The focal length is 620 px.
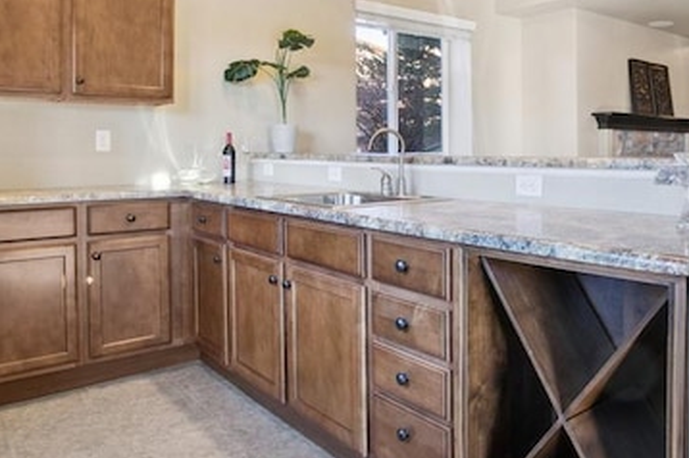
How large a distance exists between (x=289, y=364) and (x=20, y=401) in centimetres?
138

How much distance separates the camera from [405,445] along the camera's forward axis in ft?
6.28

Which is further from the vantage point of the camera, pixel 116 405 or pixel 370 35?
pixel 370 35

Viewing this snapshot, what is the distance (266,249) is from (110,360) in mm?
1161

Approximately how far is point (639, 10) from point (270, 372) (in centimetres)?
480

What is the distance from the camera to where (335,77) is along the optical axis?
4419mm

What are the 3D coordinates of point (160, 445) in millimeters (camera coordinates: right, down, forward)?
(-665, 796, 2577)

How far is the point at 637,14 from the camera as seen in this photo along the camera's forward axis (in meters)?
5.48

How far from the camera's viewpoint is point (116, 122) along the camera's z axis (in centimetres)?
369

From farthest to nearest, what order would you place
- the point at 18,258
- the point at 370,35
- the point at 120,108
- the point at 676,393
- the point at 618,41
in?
1. the point at 618,41
2. the point at 370,35
3. the point at 120,108
4. the point at 18,258
5. the point at 676,393

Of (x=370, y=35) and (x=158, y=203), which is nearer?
(x=158, y=203)

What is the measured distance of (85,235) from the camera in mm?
3128

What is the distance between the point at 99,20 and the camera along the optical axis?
10.8 feet

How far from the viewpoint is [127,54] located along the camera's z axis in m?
3.39

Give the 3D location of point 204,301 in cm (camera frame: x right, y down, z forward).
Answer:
(-66, 34, 328)

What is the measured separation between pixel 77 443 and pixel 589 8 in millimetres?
4935

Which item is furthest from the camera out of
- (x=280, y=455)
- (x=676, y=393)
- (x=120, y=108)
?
(x=120, y=108)

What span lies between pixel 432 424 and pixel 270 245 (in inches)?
41.8

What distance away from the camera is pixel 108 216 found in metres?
3.18

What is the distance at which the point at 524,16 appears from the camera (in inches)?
214

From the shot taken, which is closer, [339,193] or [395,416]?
[395,416]

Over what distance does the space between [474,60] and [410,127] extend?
91cm

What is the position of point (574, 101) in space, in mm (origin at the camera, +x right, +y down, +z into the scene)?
(2085, -1156, 5335)
